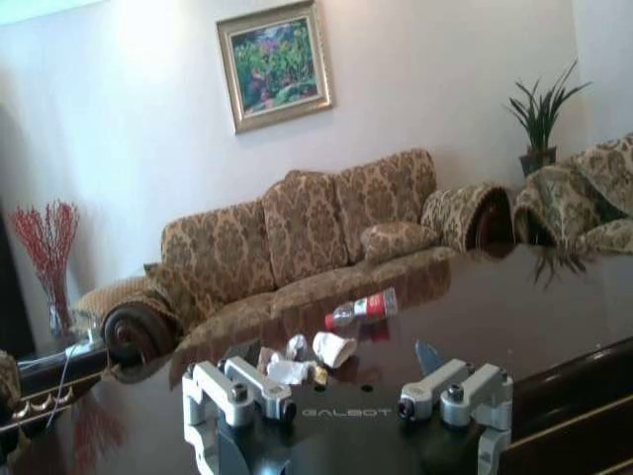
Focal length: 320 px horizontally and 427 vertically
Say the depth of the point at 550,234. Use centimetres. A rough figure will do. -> 161 cm
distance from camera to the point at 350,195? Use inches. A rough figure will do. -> 94 in
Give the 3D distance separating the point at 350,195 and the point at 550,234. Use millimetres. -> 1235 mm
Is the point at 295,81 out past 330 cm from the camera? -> no
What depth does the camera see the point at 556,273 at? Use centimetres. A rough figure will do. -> 94 cm
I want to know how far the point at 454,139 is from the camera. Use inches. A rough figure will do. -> 108 in
